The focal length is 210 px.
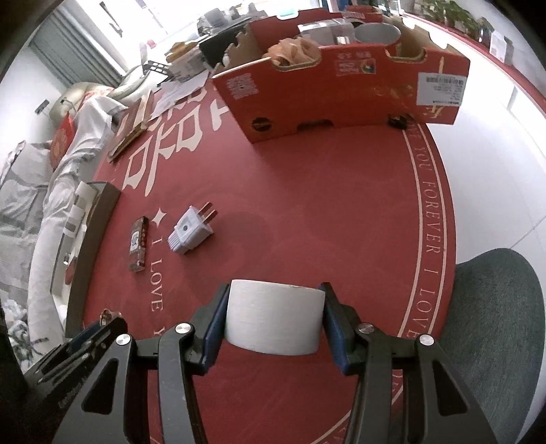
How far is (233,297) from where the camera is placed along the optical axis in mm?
90

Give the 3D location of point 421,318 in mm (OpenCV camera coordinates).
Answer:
(102, 59, 112)

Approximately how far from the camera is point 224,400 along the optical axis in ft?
0.43

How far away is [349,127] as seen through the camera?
0.19 metres

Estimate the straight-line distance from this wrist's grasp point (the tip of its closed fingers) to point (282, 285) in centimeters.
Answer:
4.7

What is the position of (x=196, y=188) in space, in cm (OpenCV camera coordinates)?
(-8.8, -5.1, 22.0)

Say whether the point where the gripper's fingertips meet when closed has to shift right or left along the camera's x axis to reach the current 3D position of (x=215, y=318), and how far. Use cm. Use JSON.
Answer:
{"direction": "left", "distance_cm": 2.6}

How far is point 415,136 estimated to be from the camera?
0.16 metres

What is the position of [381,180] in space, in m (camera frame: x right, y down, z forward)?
(0.089, -0.045, 0.157)

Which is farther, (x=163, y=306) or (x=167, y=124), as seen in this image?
(x=167, y=124)

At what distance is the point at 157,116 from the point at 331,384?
0.54 meters

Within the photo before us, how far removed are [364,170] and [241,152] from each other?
13.0 cm

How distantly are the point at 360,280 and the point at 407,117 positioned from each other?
6.68 inches

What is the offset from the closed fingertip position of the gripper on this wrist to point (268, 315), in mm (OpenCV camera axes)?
(-4, -4, -48)

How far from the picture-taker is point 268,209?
0.18 m

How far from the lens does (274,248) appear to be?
166 mm

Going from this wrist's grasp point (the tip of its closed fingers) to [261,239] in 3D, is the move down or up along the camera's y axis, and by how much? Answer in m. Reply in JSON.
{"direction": "up", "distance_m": 0.032}

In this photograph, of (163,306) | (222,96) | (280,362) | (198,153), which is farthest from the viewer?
(198,153)

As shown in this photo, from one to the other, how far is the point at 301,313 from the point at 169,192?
225 mm

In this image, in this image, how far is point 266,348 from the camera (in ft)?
0.25

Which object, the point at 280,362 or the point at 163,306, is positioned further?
the point at 163,306

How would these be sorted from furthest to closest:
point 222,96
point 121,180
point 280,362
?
point 121,180, point 222,96, point 280,362

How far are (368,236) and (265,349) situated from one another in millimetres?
110

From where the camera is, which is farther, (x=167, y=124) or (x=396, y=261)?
(x=167, y=124)

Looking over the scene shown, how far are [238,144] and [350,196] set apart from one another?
14.2 centimetres

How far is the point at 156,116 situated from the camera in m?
0.36

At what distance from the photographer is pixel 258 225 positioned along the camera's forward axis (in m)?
0.18
